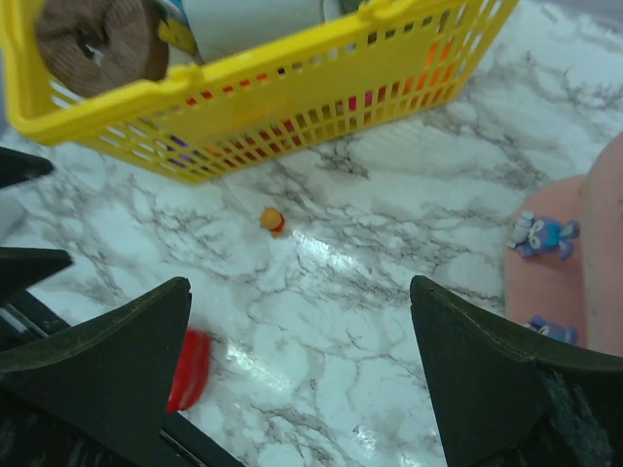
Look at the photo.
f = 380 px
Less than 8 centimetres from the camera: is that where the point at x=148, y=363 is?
No
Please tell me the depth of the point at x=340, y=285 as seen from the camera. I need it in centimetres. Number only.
47.2
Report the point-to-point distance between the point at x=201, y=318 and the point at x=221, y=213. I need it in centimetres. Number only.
14.1
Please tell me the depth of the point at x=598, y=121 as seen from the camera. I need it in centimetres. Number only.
46.1
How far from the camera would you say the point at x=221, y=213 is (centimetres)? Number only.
51.7
